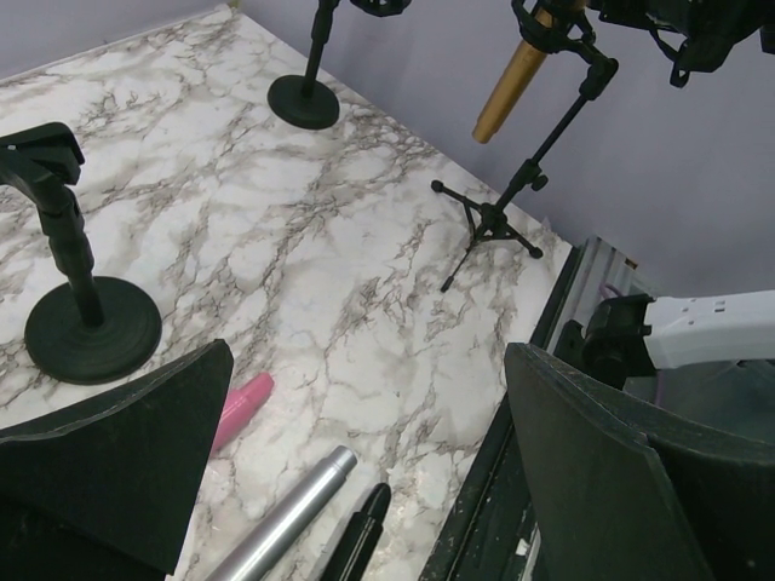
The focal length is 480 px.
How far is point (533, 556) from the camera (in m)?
0.471
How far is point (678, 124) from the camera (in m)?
0.634
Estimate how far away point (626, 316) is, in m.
0.504
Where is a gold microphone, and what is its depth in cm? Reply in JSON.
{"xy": [526, 63], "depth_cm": 51.8}
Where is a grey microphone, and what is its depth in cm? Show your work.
Location: (254, 557)
Edges: (272, 510), (300, 535)
Size in the image = sqrt((300 - 272)^2 + (535 - 510)^2) = 38 px
Physical size: about 3.1 cm
Distance from the camera = focal length * physical size / size in the image = 480 * 3.1 / 38 = 39.2 cm
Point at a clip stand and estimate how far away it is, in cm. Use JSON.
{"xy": [92, 329], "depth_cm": 42.6}
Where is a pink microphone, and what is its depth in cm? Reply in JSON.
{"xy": [244, 402], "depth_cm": 42.9}
